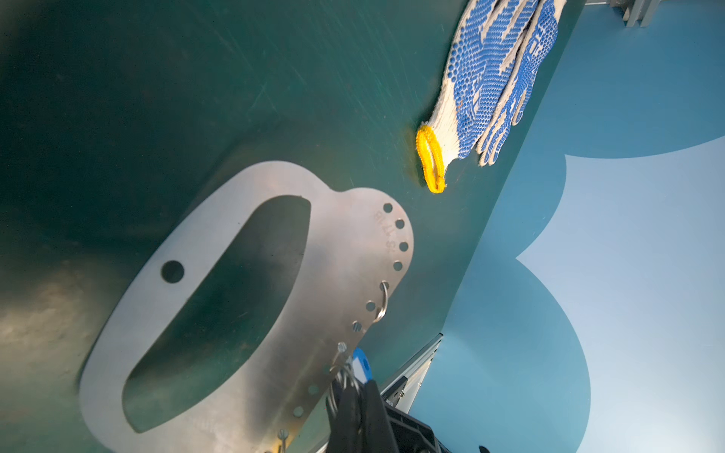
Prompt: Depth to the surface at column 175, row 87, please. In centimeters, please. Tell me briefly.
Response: Along the camera's viewing axis, the surface at column 175, row 87 is 8.2 cm out.

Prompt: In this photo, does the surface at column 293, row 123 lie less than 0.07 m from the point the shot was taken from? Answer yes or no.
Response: no

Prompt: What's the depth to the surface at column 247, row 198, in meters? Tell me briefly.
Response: The depth of the surface at column 247, row 198 is 0.115 m.

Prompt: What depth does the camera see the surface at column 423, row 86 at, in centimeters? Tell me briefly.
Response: The camera is separated from the surface at column 423, row 86 by 18.1 cm.

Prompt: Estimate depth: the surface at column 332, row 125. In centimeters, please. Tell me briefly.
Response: The surface at column 332, row 125 sits 13.5 cm from the camera.

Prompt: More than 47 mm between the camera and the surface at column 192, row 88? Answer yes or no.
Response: yes

